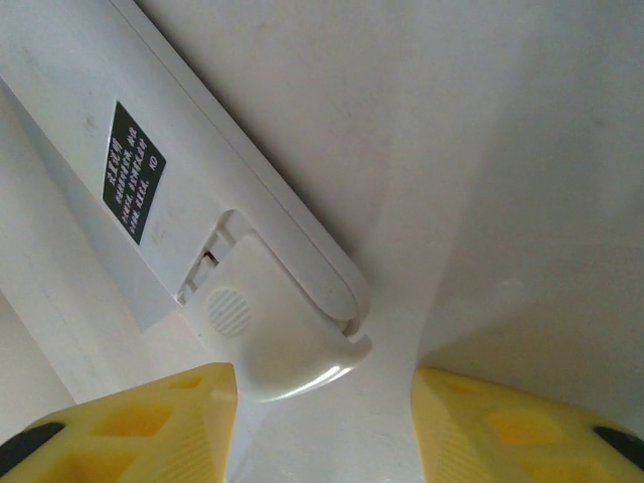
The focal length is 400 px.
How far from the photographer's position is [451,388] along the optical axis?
0.078 m

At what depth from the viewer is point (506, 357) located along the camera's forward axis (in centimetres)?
7.3

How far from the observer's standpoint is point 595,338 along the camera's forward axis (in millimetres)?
62

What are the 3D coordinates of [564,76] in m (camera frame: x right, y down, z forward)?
(0.031, -0.021, 0.049)

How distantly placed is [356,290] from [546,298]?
0.107ft

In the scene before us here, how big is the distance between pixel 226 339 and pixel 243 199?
0.040 m

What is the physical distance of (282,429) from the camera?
0.483 feet

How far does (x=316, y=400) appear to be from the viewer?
122 mm

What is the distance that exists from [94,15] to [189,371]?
0.252ft

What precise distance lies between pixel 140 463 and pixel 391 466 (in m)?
0.082

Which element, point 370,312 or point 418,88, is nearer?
point 418,88

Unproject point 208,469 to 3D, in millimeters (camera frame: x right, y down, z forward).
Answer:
(-21, 43, 73)

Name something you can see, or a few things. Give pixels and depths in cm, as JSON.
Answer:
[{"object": "black label", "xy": [129, 185], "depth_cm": 9.4}]

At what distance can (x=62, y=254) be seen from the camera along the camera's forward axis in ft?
0.737

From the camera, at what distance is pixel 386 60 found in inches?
2.45

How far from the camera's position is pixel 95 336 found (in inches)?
10.58
